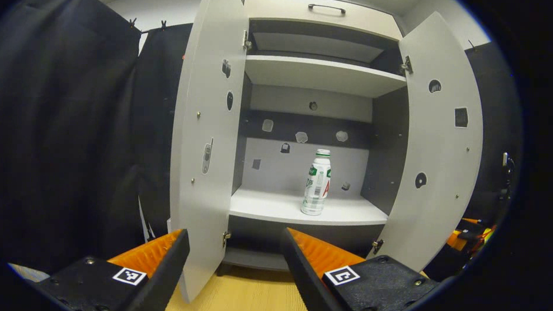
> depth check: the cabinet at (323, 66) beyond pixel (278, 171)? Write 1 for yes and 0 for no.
0
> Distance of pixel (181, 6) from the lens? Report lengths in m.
0.773 meters.
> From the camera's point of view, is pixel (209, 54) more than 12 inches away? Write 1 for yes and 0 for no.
0
